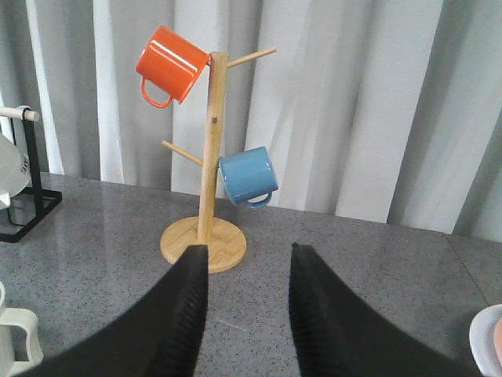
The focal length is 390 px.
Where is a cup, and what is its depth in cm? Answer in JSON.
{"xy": [171, 63], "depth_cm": 46.0}
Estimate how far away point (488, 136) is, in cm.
62.8
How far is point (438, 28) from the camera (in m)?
0.58
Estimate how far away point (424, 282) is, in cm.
58.9
